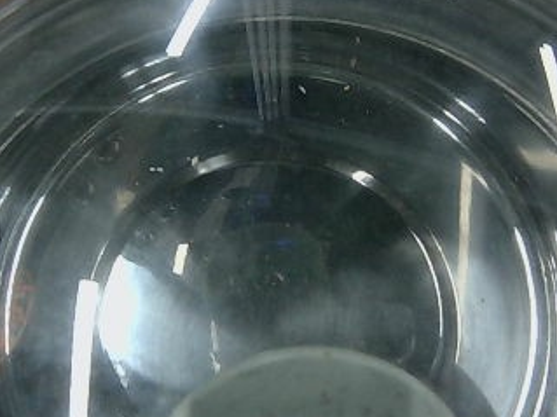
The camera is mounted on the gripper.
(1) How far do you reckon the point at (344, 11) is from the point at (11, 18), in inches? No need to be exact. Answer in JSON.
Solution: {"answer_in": 3}
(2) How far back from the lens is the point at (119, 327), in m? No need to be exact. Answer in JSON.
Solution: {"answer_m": 0.27}
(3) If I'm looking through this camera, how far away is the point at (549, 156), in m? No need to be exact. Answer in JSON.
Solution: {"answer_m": 0.24}
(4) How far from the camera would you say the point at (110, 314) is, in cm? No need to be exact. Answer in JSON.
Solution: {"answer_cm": 27}
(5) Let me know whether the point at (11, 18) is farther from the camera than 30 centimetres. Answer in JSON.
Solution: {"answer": false}
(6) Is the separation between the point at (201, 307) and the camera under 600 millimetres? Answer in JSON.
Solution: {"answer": true}
